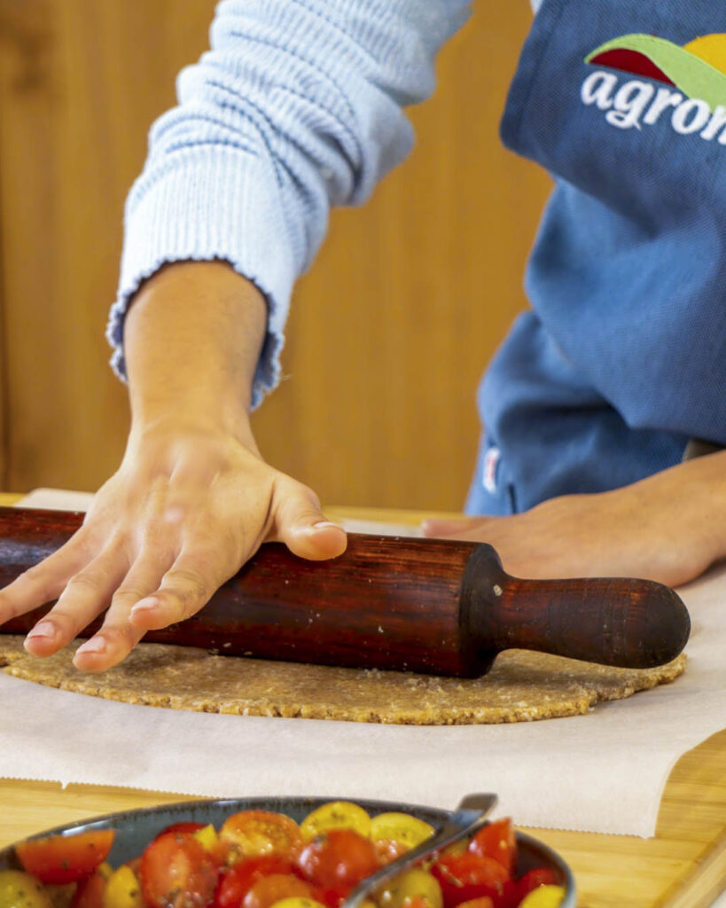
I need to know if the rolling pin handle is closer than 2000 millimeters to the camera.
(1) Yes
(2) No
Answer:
(1) Yes
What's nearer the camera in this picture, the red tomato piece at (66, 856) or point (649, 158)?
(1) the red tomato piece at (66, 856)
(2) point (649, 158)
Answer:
(1) the red tomato piece at (66, 856)
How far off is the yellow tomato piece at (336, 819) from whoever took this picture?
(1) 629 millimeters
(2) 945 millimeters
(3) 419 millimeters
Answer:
(1) 629 millimeters
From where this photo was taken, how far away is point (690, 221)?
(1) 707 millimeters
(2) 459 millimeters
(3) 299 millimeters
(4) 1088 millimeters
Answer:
(4) 1088 millimeters
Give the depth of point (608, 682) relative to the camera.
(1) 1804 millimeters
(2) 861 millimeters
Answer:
(2) 861 millimeters
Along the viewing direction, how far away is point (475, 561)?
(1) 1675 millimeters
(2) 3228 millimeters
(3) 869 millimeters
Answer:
(3) 869 millimeters
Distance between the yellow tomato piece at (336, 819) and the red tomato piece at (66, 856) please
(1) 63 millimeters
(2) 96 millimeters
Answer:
(2) 96 millimeters
